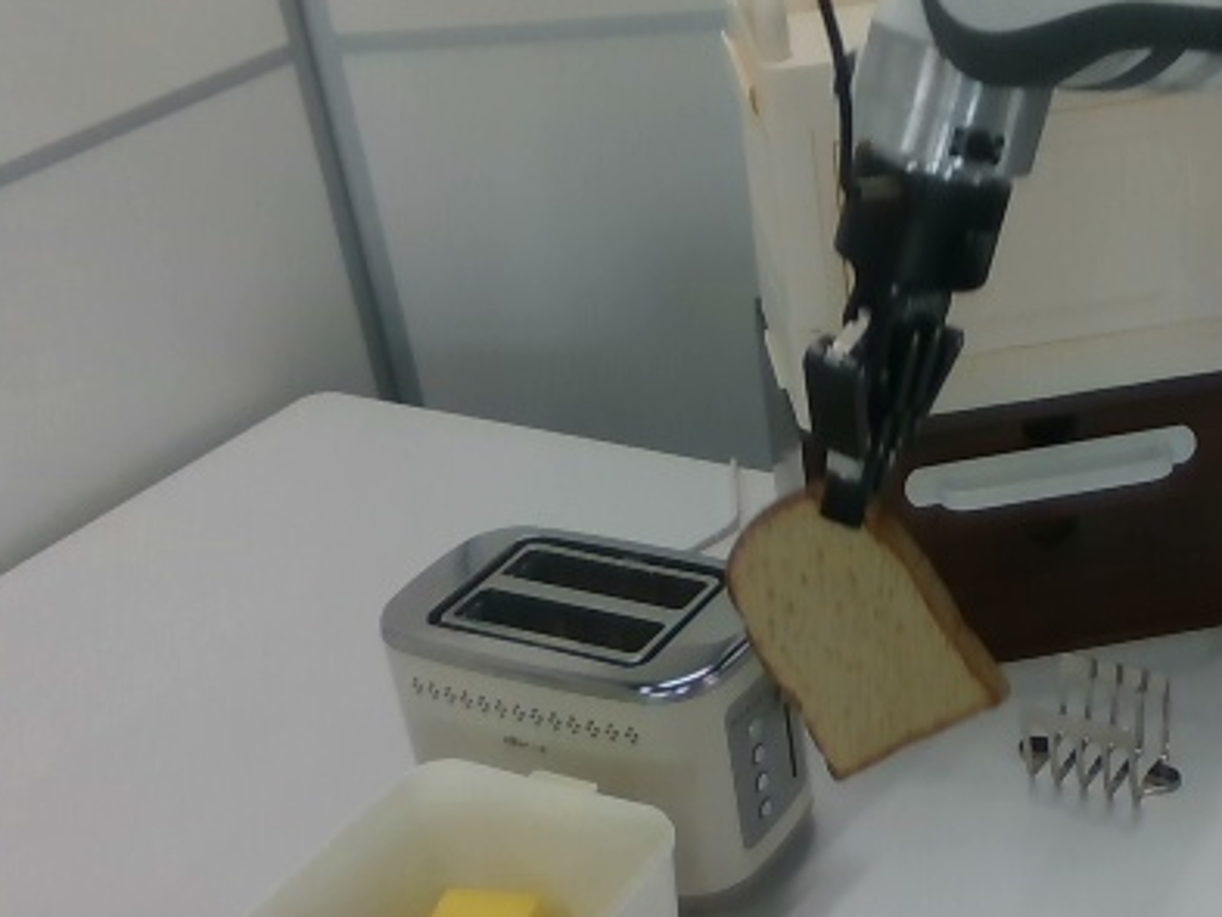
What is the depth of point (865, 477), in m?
0.92
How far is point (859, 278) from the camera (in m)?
0.87
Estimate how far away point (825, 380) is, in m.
0.86
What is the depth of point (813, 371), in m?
0.86
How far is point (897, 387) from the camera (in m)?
0.90
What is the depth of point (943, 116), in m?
0.82
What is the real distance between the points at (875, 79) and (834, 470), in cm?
18.7
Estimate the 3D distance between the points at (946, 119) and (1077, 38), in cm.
14.2
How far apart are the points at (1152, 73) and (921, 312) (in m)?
0.19
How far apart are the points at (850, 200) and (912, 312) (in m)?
0.06
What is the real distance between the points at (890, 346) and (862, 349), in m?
0.01
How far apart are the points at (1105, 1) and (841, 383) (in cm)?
23.6
